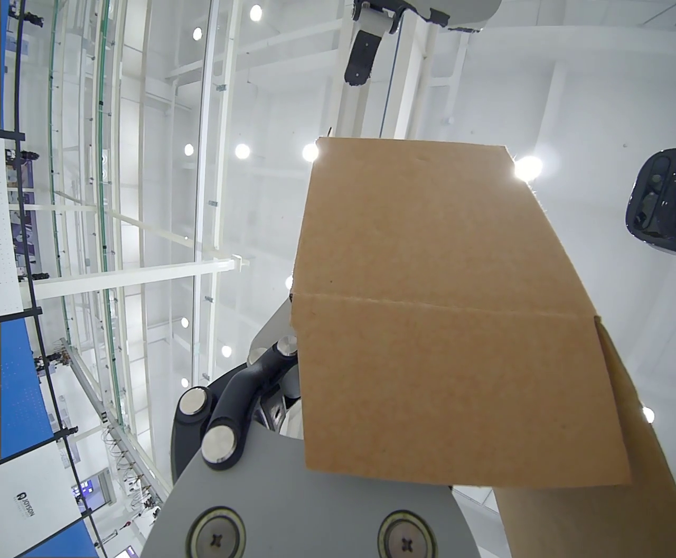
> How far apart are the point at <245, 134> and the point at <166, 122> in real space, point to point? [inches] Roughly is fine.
About 57 in apart.
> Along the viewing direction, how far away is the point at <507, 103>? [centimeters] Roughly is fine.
About 234 cm.
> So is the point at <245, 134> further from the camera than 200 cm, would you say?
Yes.
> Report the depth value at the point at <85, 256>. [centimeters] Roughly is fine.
434 cm or so.
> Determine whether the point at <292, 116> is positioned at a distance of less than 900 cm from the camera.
Yes.
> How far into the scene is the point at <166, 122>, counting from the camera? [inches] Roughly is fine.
Estimated at 159 in.
